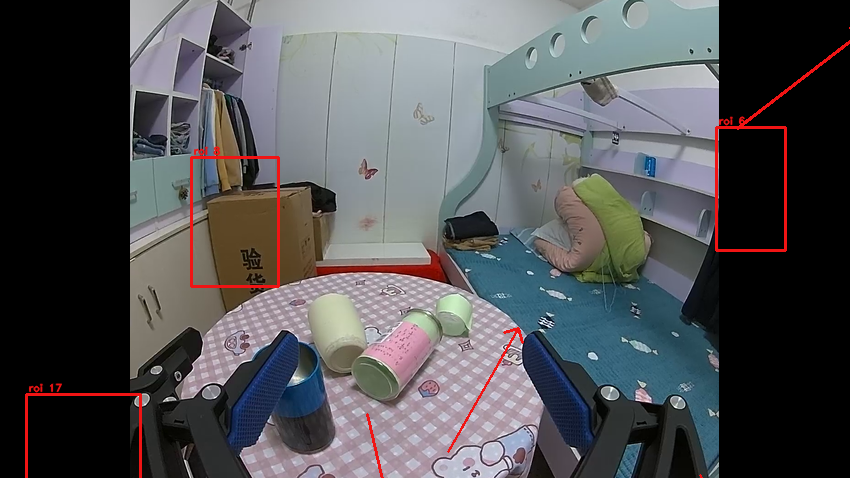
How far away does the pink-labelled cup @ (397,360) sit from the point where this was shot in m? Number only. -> 0.31
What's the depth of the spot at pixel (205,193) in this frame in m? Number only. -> 1.07
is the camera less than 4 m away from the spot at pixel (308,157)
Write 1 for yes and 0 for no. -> 1
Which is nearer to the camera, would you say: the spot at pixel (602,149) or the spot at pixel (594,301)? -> spot at pixel (594,301)
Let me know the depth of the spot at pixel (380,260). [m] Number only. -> 1.63
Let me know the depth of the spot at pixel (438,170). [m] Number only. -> 1.87
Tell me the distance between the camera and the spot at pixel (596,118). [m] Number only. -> 1.49
